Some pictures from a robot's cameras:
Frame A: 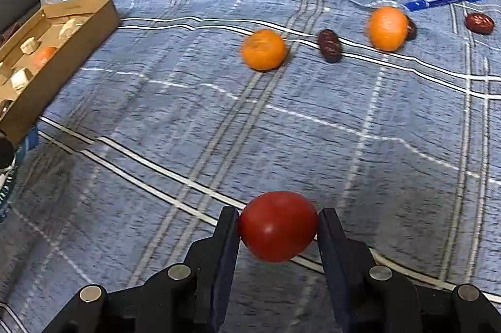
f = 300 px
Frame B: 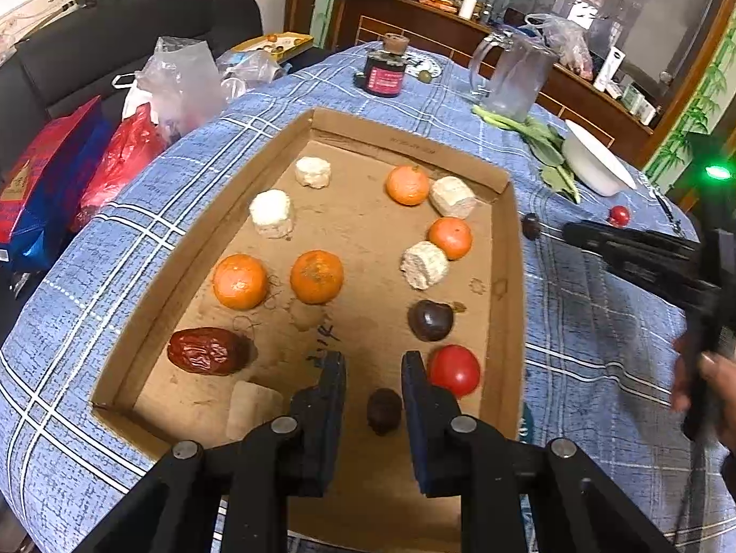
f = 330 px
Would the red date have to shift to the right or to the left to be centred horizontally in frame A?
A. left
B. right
A.
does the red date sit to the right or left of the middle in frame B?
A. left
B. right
A.
